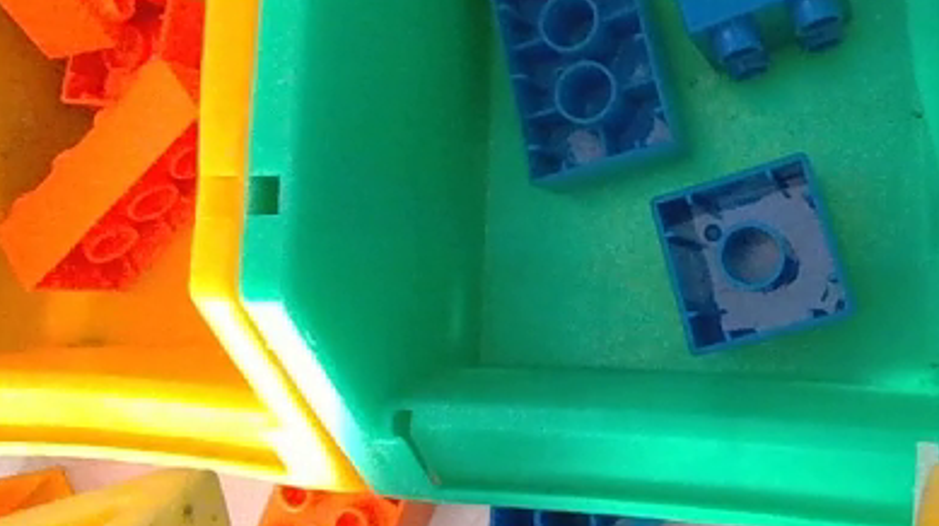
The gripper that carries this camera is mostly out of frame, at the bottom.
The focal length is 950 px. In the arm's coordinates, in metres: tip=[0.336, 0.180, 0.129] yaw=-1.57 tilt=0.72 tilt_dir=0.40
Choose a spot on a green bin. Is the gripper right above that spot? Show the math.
Green bin: pixel (640, 459)
Spot straight below the gripper: (709, 443)
Offset right in the image ≈ -0.014 m
Offset up in the image ≈ -0.003 m
Image right, in the arm's axes = (cos(yaw), sin(yaw)) = (cos(-1.57), sin(-1.57)) = (0.001, -1.000)
Image up, in the arm's axes = (-sin(yaw), cos(yaw)) = (1.000, 0.001)
Move = offset right × image right + offset up × image up = -0.014 × (0.001, -1.000) + (-0.003) × (1.000, 0.001) = (-0.003, 0.014) m
Goal = tip + move = (0.336, 0.180) + (-0.003, 0.014) = (0.333, 0.194) m
Distance to move = √((-0.003)² + 0.014²) = 0.014 m
Lined up (within 0.02 m)? 0.014 < 0.02, so yes
